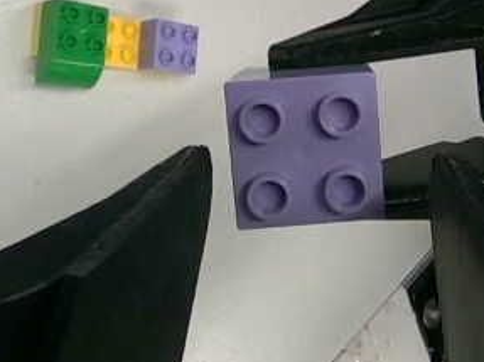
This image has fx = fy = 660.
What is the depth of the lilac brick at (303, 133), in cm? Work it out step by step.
Physical span ≈ 3.5 cm
Edge pixels: (299, 71), (310, 222)
Apparent span = √((310 - 299)² + (222 - 71)²) = 151 px
Distance = focal length · physical span / apparent span = 660 · 3.5 / 151 = 15.3 cm
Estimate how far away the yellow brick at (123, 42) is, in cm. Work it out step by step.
Physical span ≈ 3.2 cm
Edge pixels: (121, 67), (126, 17)
Apparent span = √((126 - 121)² + (67 - 17)²) = 50 px
Distance = focal length · physical span / apparent span = 660 · 3.2 / 50 = 42.2 cm
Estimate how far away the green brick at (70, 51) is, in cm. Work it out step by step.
Physical span ≈ 4.7 cm
Edge pixels: (68, 84), (75, 2)
Apparent span = √((75 - 68)² + (84 - 2)²) = 82 px
Distance = focal length · physical span / apparent span = 660 · 4.7 / 82 = 37.8 cm
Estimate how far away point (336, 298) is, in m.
0.555
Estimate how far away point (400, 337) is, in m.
0.618
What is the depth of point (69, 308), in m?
0.074
